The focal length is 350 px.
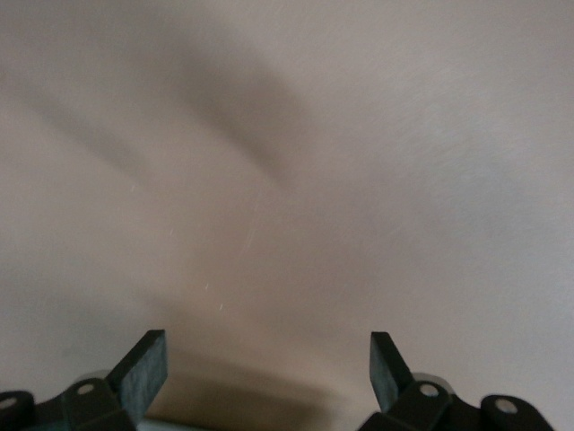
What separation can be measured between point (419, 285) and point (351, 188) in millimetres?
111

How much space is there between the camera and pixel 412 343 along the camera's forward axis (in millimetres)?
328

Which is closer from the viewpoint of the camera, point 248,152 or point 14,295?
point 248,152

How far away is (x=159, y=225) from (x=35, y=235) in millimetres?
100

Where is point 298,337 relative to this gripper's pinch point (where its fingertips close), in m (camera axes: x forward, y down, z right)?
(0.162, 0.048, 0.018)

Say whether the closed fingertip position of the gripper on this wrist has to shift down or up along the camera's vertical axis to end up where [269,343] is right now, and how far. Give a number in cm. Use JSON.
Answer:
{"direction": "down", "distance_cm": 5.6}

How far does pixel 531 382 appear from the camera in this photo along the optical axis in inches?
14.09

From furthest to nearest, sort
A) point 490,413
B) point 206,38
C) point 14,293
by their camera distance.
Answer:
point 14,293 → point 206,38 → point 490,413

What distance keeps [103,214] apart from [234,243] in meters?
0.10

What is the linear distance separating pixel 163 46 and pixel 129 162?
0.263ft

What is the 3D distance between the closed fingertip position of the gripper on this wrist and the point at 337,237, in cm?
12.0

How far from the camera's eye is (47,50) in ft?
0.65

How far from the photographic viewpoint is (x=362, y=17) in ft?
0.61

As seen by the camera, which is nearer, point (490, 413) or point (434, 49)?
point (490, 413)

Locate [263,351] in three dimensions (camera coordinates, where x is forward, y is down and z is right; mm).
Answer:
(338, 129, -26)

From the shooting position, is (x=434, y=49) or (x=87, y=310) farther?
(x=87, y=310)

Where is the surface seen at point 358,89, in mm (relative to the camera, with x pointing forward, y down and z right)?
(206, -77, 41)

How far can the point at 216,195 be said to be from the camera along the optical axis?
0.805 ft

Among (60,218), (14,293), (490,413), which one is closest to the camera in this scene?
(490,413)

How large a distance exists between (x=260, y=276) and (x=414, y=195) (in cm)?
13.5

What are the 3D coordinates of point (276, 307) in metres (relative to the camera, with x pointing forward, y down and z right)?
(0.305, 0.077, -0.012)

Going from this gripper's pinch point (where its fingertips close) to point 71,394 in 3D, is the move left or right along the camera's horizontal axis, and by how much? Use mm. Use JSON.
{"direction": "left", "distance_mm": 55}

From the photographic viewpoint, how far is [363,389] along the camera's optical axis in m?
0.37

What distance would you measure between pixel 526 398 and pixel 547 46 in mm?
360

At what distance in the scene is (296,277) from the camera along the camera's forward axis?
28.6 cm

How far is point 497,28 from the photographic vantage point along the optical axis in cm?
18.7

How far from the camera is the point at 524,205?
24.5 centimetres
